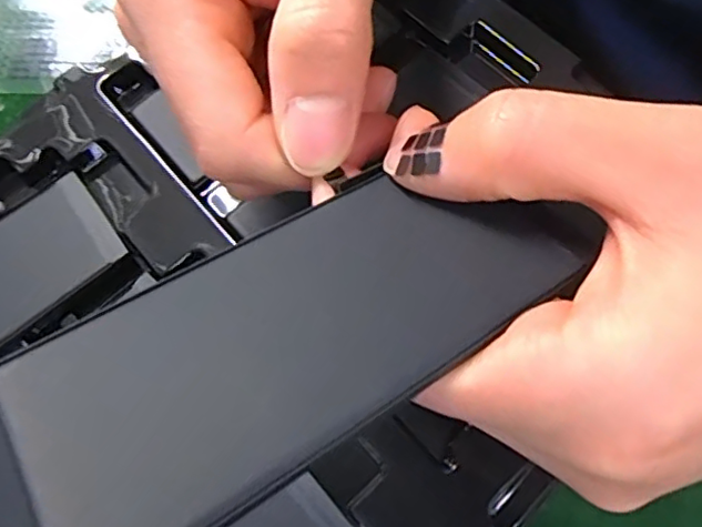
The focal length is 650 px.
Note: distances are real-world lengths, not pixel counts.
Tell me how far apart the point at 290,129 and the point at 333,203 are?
18mm

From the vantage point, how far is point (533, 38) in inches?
8.89

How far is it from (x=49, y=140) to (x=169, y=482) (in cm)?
17.6

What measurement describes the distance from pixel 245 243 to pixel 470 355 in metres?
0.047

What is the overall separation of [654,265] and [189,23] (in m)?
0.103

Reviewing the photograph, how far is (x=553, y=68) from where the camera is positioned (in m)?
0.224

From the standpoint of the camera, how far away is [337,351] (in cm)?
11.3

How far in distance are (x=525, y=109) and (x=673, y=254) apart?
0.035 m

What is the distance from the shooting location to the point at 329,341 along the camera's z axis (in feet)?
0.377

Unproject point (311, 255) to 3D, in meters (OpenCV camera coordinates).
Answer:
(-0.007, -0.002, 0.126)

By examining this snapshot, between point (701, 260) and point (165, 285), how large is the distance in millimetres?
92

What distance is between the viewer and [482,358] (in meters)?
0.108

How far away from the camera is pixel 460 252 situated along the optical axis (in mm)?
125

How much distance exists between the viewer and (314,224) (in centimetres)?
13.0

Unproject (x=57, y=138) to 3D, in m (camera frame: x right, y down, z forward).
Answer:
(-0.105, -0.046, 0.238)

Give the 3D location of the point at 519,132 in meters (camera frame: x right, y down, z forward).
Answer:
(0.030, -0.023, 0.111)

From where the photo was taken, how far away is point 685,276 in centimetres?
10.3

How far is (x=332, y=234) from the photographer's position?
5.06 inches
